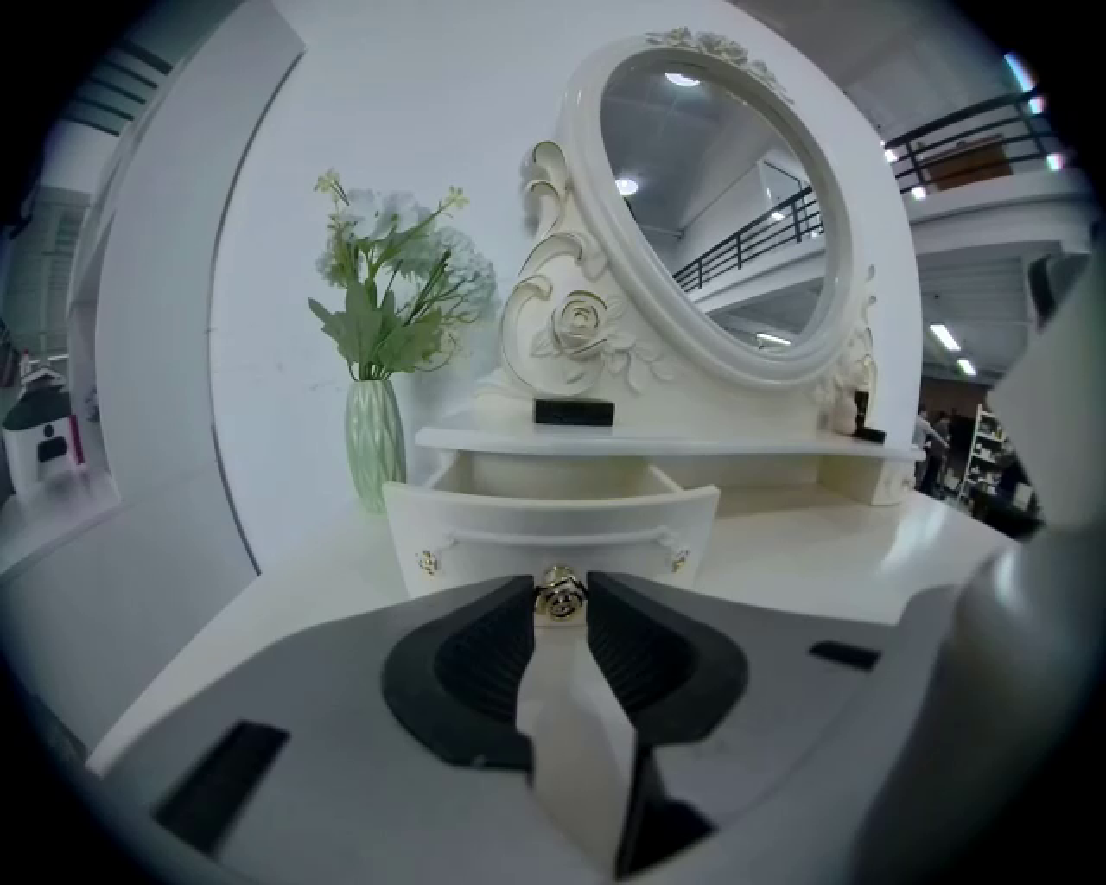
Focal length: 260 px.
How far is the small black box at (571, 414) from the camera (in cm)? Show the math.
Actual size ≈ 6.4 cm
Endpoints: (533, 414), (614, 414)
Size in pixels = 614 − 533 = 81 px
Distance = focal length × actual size / size in pixels = 260 × 6.4 / 81 = 20.5 cm
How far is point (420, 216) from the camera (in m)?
0.134
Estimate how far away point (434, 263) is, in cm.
17.9
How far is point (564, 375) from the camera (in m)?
0.283
